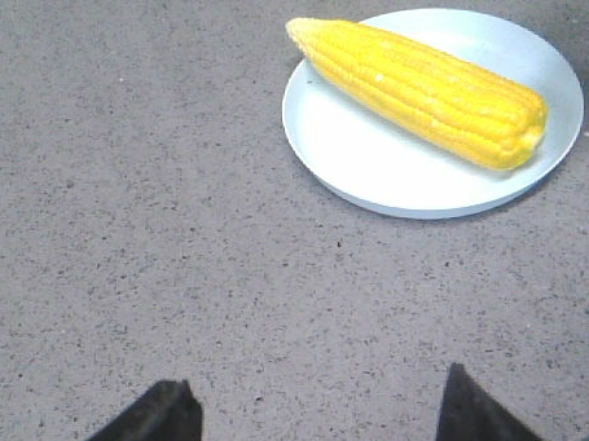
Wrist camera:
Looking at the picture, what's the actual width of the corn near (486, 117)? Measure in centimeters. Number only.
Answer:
5
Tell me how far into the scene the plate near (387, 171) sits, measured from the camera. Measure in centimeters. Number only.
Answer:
39
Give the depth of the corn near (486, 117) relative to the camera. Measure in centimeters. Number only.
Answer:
35
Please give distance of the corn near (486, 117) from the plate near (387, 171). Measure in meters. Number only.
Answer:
0.07
